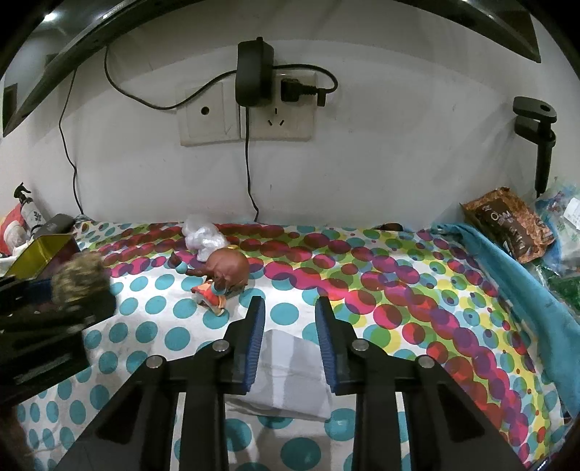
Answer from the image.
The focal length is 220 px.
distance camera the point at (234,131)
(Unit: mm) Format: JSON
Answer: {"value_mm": 232}
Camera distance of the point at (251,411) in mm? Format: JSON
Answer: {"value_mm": 115}
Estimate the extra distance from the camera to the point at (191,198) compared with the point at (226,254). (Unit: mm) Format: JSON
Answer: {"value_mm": 102}
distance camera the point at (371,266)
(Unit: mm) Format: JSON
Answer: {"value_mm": 232}
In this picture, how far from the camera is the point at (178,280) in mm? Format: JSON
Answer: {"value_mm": 215}
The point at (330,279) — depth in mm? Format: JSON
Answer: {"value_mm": 218}
